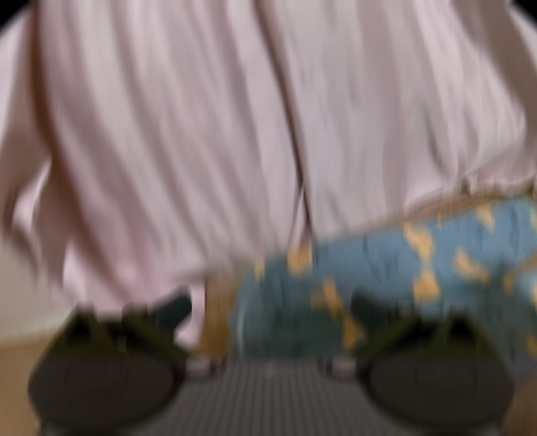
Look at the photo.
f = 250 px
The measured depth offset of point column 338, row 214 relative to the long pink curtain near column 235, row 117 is 9.1 cm.
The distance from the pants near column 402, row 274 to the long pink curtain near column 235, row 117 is 32.9 cm.
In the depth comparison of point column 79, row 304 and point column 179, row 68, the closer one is point column 79, row 304.
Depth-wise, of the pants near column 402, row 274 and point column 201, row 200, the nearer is the pants near column 402, row 274.
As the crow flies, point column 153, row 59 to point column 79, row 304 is 33.0 cm.
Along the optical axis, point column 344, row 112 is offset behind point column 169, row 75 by 5.8 cm.
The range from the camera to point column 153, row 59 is 24.3 cm.
